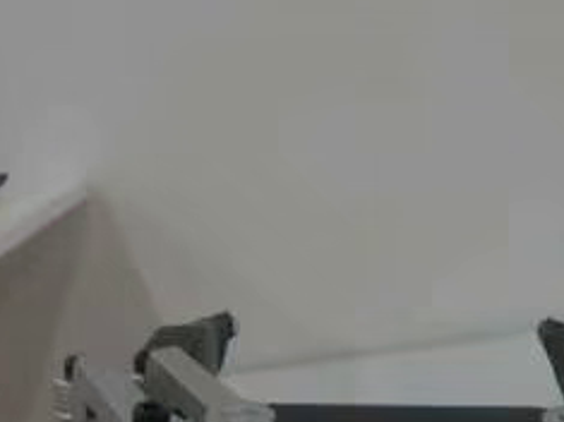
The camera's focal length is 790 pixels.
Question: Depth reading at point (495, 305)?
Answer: From the viewpoint of this photo, point (495, 305) is 0.687 metres away.

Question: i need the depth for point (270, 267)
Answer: The range from the camera to point (270, 267) is 0.716 metres.

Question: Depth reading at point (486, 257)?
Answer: The distance between the camera and point (486, 257) comes out to 0.677 metres.

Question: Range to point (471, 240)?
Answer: Point (471, 240) appears at a camera distance of 0.675 metres.

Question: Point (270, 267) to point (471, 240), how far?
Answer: The straight-line distance between point (270, 267) and point (471, 240) is 0.180 metres.

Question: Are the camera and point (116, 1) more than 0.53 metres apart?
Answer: Yes

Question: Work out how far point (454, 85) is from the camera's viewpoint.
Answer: From where the picture was taken, point (454, 85) is about 0.642 metres away.

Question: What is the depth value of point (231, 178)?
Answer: Point (231, 178) sits 0.700 metres from the camera.

